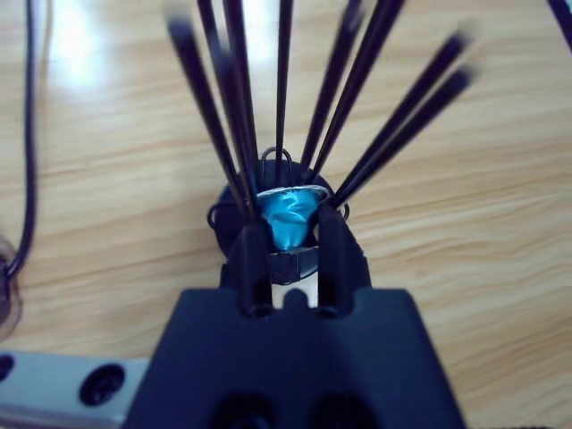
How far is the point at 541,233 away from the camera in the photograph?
26.4 centimetres

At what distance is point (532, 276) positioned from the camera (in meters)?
0.254

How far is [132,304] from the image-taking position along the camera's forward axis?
21.6cm

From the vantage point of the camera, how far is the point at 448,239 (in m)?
0.252

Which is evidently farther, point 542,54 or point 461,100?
point 542,54

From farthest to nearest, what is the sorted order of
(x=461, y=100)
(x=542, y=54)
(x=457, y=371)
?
(x=542, y=54), (x=461, y=100), (x=457, y=371)

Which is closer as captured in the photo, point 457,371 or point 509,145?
point 457,371

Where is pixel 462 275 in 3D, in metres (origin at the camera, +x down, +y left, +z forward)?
(0.045, -0.158, 0.248)

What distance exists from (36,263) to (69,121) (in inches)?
5.03

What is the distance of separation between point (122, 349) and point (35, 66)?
0.275 metres

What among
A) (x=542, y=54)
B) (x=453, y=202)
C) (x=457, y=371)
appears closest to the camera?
(x=457, y=371)

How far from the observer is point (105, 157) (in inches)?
9.20

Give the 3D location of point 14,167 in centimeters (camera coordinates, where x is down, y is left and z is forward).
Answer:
(-5.2, 24.3, 22.4)

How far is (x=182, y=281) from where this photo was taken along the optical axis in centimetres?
22.3

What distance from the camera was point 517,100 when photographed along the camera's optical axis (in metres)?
0.289

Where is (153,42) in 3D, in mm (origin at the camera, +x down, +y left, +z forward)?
(-180, 136, 256)

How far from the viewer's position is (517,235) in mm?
261

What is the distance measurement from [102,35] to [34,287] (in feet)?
0.791

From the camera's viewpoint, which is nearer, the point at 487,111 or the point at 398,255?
the point at 398,255

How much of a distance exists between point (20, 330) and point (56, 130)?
17.2 centimetres

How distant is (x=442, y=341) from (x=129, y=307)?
10.62 inches

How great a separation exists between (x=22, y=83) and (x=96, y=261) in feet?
0.614

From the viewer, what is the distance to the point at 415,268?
24.4 centimetres
